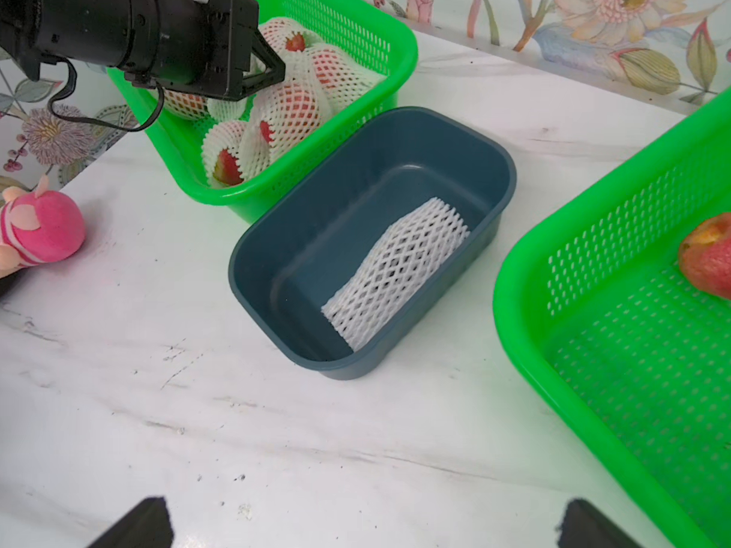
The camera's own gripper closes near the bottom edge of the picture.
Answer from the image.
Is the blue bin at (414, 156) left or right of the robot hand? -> right
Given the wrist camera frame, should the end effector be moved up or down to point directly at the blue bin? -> up
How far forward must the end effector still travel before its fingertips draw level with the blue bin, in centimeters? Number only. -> 38.4
